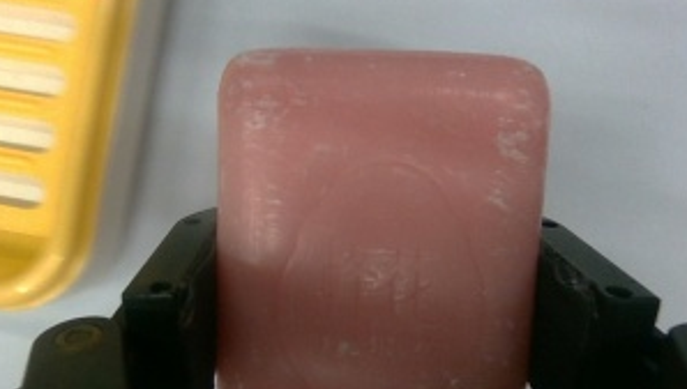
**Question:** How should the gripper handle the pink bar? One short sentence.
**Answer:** Hold it by its sides with a gentle, steady grip so it doesn't slip or get dented.

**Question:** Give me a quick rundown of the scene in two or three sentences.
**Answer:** A pink bar that looks like soap sits between the two black gripper jaws, with some pale scuff marks on its surface. Part of a yellow slotted tray or dish is at the upper left. The background is a plain light grey surface.

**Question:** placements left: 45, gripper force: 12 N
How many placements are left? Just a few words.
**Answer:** 45 placements left

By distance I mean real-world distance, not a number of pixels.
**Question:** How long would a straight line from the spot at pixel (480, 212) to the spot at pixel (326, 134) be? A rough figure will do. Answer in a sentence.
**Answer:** The distance separating the spot at pixel (480, 212) and the spot at pixel (326, 134) is roughly 2 cm.

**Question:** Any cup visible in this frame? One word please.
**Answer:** No

